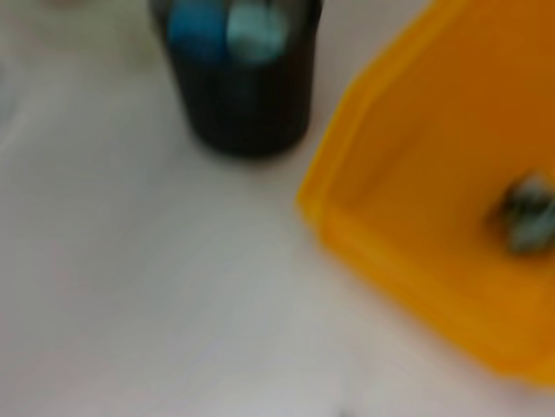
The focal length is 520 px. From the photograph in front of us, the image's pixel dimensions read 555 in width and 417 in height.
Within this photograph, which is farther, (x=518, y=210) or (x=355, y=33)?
(x=355, y=33)

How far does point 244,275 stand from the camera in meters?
0.29

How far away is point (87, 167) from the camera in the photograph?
0.31m

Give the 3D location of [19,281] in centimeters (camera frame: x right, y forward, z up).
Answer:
(-14.2, 28.5, -3.8)

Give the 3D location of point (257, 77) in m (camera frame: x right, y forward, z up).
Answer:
(-0.013, 0.257, 0.064)

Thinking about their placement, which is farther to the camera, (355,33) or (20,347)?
(355,33)

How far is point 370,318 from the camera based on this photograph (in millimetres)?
278

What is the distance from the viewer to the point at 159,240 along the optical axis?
0.967 feet

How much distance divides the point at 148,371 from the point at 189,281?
0.05m

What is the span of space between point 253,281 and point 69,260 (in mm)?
102

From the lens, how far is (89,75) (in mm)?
342

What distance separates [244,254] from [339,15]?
7.28 inches

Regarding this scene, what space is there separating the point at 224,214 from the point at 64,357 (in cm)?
11.0

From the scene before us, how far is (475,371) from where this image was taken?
0.27 metres

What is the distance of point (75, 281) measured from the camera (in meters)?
0.28

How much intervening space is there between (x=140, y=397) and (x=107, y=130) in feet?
0.52

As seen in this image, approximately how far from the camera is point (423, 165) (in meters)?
0.32

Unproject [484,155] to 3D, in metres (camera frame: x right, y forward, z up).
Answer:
(0.121, 0.318, 0.033)

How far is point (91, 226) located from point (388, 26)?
0.765 ft

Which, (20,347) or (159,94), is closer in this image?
(20,347)

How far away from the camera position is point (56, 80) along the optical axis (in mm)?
340
